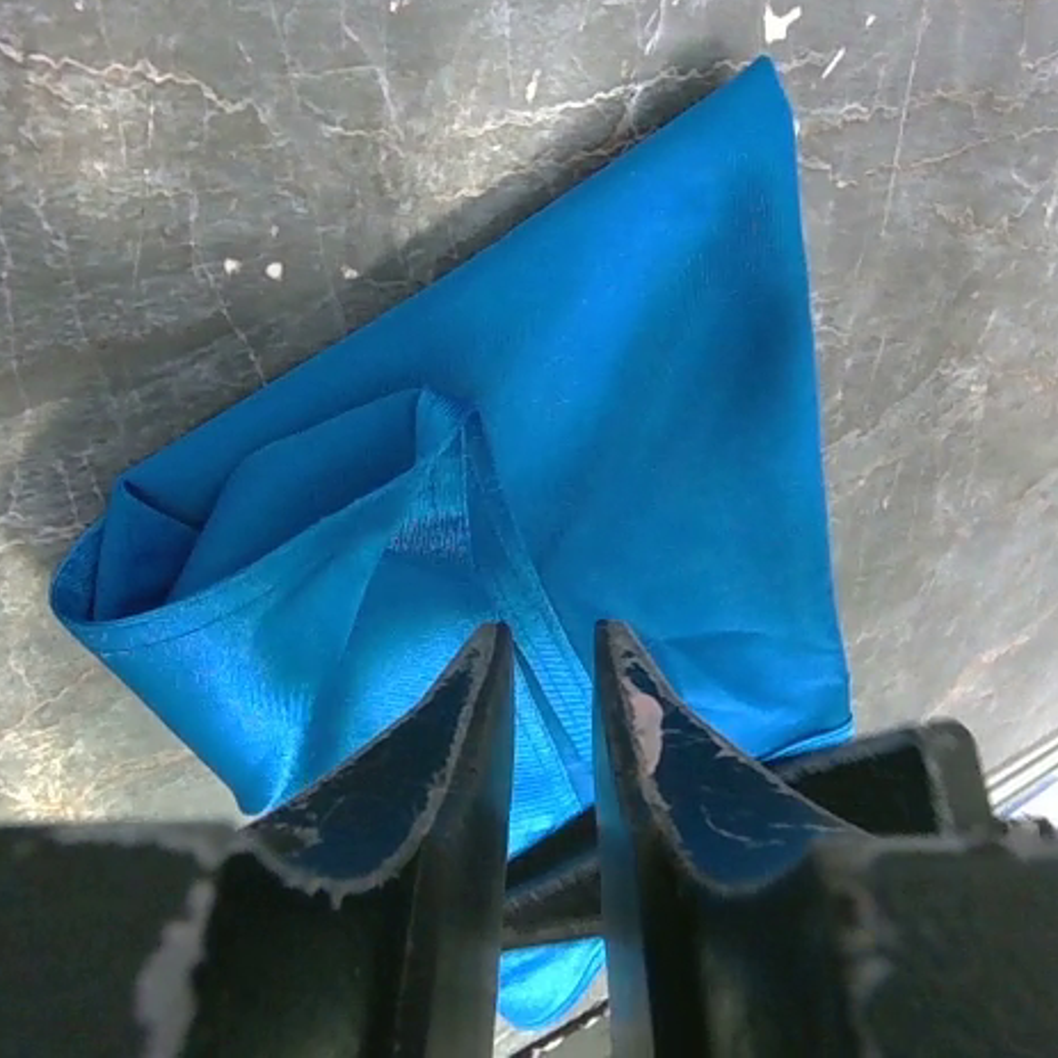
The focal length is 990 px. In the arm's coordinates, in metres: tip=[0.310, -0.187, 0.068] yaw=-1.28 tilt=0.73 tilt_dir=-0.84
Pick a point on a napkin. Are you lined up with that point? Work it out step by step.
Napkin: pixel (652, 419)
Where the gripper would land if lowered straight down: (411, 522)
Offset right in the picture: about 0.072 m
Offset up in the picture: about -0.011 m, ignoring height (the point only appears above the landing spot because of the viewpoint)
Picture right, in the arm's axes = (cos(yaw), sin(yaw)) = (cos(-1.28), sin(-1.28)) = (0.287, -0.958)
Picture up, in the arm's axes = (-sin(yaw), cos(yaw)) = (0.958, 0.287)
Move = offset right * picture right + offset up * picture up = 0.072 * (0.287, -0.958) + (-0.011) * (0.958, 0.287) = (0.010, -0.072) m
Target = tip + move = (0.310, -0.187) + (0.010, -0.072) = (0.320, -0.259) m
Distance to move = sqrt(0.010^2 + (-0.072)^2) = 0.073 m
Lined up (within 0.02 m)? 0.073 >= 0.02, so no
